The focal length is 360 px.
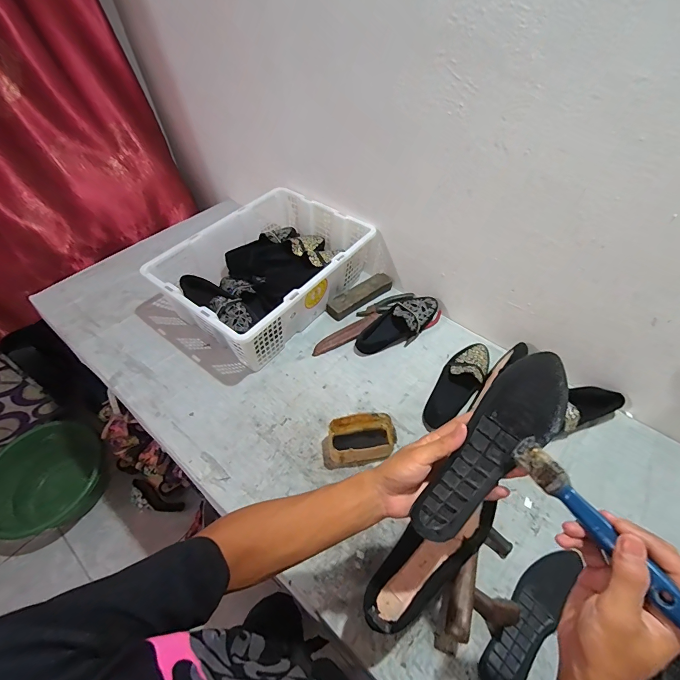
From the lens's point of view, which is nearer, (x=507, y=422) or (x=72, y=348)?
(x=507, y=422)

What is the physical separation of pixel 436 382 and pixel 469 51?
23.93 inches

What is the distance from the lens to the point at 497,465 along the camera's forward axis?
369 mm

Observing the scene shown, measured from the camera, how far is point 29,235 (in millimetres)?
1110

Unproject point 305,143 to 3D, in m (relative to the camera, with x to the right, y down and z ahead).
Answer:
(-0.158, -0.892, 1.627)

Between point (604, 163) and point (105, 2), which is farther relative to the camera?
point (105, 2)

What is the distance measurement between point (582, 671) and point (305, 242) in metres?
0.946

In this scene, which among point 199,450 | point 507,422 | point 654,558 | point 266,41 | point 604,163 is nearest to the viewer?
point 654,558

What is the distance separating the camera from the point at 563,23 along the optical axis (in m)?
0.488

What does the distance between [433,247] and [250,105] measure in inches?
43.62

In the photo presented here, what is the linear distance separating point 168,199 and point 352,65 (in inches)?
37.20

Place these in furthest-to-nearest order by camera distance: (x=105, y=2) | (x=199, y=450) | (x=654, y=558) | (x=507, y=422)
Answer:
(x=105, y=2) > (x=199, y=450) > (x=507, y=422) > (x=654, y=558)

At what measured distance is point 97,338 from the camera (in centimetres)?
91.4

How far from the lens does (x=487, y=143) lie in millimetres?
638

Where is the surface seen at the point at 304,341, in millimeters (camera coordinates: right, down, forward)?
(-89, 4, 900)

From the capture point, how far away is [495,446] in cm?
36.7

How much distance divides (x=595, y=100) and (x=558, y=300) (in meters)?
0.347

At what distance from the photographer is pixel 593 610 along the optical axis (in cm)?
26.8

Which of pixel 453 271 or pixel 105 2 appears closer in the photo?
pixel 453 271

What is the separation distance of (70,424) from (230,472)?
121.5 centimetres

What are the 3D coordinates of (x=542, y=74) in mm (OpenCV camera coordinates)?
(302, -397, 535)

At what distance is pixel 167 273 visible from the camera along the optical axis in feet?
2.821

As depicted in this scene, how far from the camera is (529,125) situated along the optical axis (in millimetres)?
583
